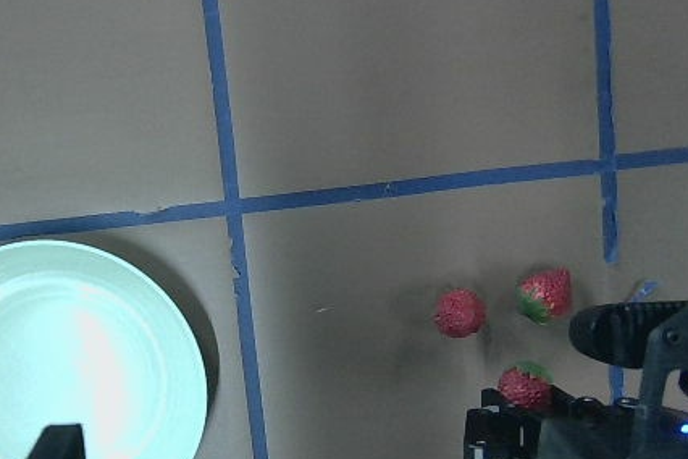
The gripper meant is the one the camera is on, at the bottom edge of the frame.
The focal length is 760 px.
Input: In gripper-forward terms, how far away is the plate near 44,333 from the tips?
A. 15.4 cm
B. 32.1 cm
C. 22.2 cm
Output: B
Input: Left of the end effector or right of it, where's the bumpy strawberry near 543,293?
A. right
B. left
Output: A
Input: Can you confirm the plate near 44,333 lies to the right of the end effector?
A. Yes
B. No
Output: B
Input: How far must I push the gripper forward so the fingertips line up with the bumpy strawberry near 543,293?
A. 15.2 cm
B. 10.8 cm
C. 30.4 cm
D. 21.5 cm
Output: C
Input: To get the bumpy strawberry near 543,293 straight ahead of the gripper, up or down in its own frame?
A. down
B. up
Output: A
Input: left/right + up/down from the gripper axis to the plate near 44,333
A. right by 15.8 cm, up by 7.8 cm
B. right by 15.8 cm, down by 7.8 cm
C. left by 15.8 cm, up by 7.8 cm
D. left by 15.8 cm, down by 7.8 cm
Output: D
